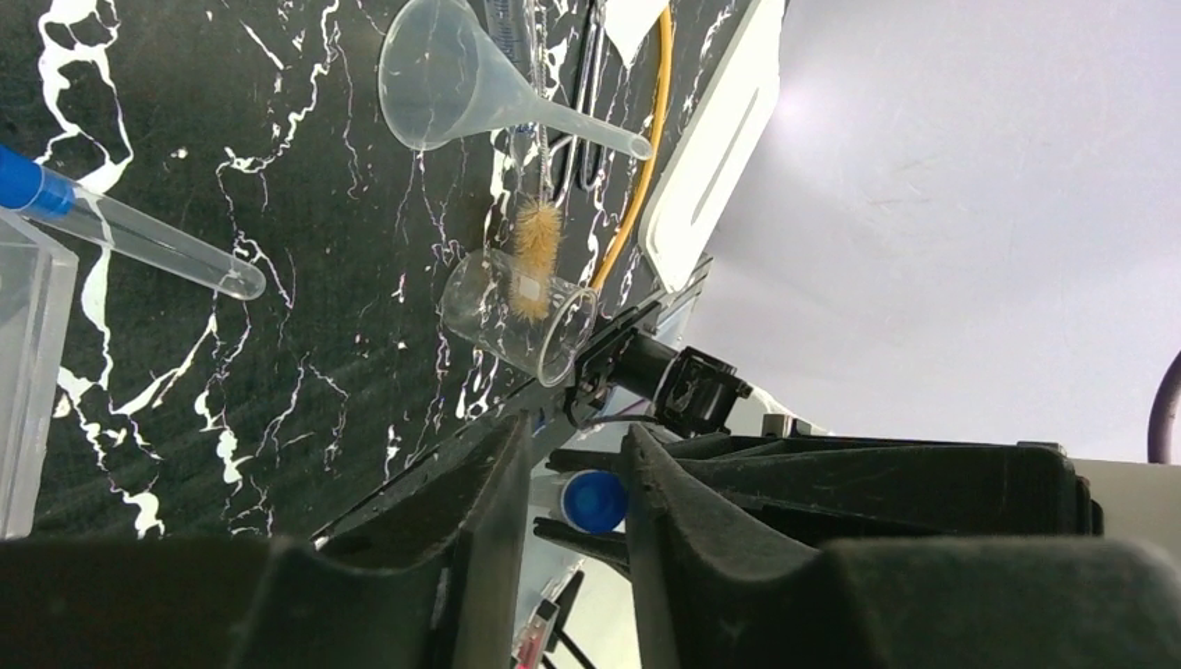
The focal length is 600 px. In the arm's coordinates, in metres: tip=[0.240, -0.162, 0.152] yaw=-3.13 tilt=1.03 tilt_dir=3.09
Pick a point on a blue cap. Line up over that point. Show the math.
Blue cap: at (592, 495)
Going straight down, the gripper lands at: (207, 219)
Offset right in the image ≈ -0.019 m (as if seen from straight overhead; perspective puts the point's pixel right of the landing spot)
Offset up in the image ≈ 0.009 m (as if seen from straight overhead; perspective puts the point's pixel below the landing spot)
Image right, in the arm's axes = (cos(yaw), sin(yaw)) = (cos(-3.13), sin(-3.13)) = (-1.000, -0.012)
Image up, in the arm's axes = (-sin(yaw), cos(yaw)) = (0.012, -1.000)
Move = offset right × image right + offset up × image up = -0.019 × (-1.000, -0.012) + 0.009 × (0.012, -1.000) = (0.019, -0.009) m
Goal = tip + move = (0.240, -0.162) + (0.019, -0.009) = (0.259, -0.171) m
Distance to move = √(0.019² + (-0.009)²) = 0.021 m
Already lined up (within 0.02 m)? 0.021 ≥ 0.02, so no
